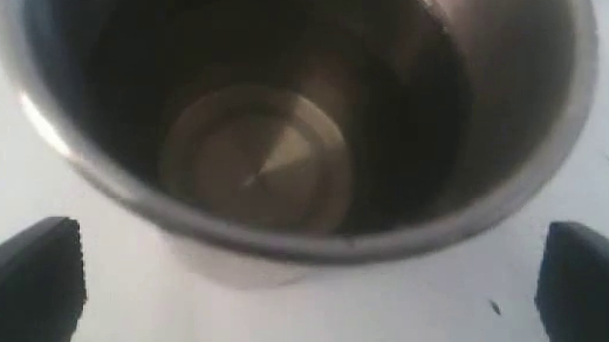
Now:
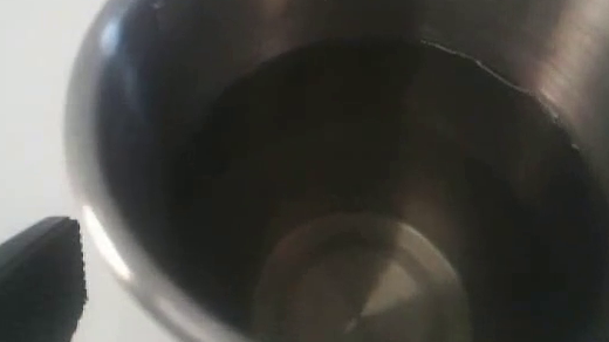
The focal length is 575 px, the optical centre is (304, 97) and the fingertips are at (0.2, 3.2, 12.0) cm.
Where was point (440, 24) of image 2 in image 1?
out of view
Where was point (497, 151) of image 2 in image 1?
[383, 33]
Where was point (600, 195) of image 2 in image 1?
[462, 74]
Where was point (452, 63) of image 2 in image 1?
out of view
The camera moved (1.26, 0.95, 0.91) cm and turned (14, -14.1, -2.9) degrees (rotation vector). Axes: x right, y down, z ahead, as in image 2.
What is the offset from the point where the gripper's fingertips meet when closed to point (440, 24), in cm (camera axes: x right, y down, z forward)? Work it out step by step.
Same point in image 1: out of view, so can't triangulate
Depth ≈ 12.0 cm
Right of the camera = (x − centre x) × depth ÷ focal length = (440 − 304) × 12.0 ÷ 575 = 2.8 cm
Down from the camera = (y − centre y) × depth ÷ focal length = (24 − 97) × 12.0 ÷ 575 = -1.5 cm
From the fingertips = (right, down, depth) − fingertips = (2.8, -1.5, 12.0) − (0.2, 3.2, 12.0) = (2.6, -4.7, 0.0) cm
Between the fingers? no
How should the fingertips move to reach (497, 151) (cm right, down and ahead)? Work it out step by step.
Same point in image 1: (383, 33)
Lens distortion: small
With the camera's turn undone = (383, 33) rotated by (-14, 14.1, 2.9) degrees = (536, 184)
Parallax in x = 536 − 497 = 39 px
Pixels from centre = 536 − 304 = 232 px
Depth = (focal length × move right − pixels from centre × move ahead) ÷ parallax = (575 × 1.26 − 232 × 0.91) ÷ 39 = (724.5 − 211.12) ÷ 39 = 513.38 ÷ 39 = 13.2 cm
Right of the camera = (x − centre x) × depth ÷ focal length = (497 − 304) × 13.2 ÷ 575 = 4.4 cm
Down from the camera = (y − centre y) × depth ÷ focal length = (151 − 97) × 13.2 ÷ 575 = 1.2 cm
From the fingertips = (right, down, depth) − fingertips = (4.4, 1.2, 13.2) − (0.2, 3.2, 12.0) = (4.2, -2.0, 1.2) cm
Between the fingers? no
